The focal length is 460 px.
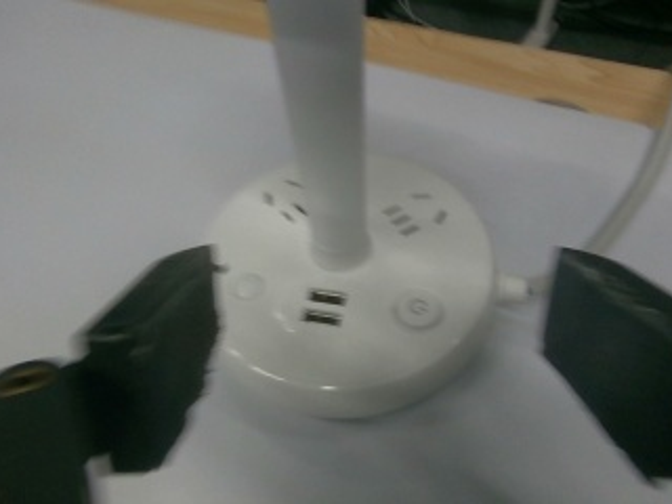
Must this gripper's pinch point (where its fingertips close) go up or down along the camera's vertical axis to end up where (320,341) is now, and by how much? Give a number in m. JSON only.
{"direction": "down", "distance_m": 0.024}

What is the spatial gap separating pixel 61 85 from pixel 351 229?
0.955ft

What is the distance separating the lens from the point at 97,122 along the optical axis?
29.6cm

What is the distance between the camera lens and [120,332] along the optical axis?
0.06m

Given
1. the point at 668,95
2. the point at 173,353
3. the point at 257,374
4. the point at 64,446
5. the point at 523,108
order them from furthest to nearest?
the point at 668,95 → the point at 523,108 → the point at 257,374 → the point at 173,353 → the point at 64,446

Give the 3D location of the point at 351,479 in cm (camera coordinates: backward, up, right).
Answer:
(-15.5, -7.8, 0.5)

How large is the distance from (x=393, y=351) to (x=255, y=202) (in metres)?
0.09

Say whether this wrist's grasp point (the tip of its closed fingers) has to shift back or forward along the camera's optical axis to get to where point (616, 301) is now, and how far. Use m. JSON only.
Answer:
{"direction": "back", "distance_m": 0.039}

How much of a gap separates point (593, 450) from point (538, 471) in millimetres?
21

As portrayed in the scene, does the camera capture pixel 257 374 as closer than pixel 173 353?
No

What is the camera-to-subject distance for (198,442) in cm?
16.6

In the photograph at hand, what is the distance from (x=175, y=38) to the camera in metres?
0.36

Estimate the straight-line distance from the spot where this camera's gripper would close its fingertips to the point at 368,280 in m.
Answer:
0.06

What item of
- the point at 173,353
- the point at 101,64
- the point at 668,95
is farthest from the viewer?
the point at 101,64

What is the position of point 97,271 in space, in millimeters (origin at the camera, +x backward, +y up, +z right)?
(-219, -10, -115)

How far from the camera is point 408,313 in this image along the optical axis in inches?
6.22

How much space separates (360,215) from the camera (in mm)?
157

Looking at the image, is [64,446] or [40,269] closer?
[64,446]

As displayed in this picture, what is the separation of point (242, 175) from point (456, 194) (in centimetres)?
12.1

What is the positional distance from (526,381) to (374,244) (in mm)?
77

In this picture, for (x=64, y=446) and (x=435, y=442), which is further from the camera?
(x=435, y=442)

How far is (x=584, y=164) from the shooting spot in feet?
0.79

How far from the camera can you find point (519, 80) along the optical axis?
1.074 feet

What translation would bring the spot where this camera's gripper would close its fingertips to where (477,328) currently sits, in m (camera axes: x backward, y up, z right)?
(-0.044, -0.020, 0.040)

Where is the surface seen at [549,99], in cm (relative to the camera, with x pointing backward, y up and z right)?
(-31.1, 10.4, 14.6)

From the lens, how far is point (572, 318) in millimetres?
83

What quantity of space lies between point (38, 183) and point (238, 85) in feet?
0.45
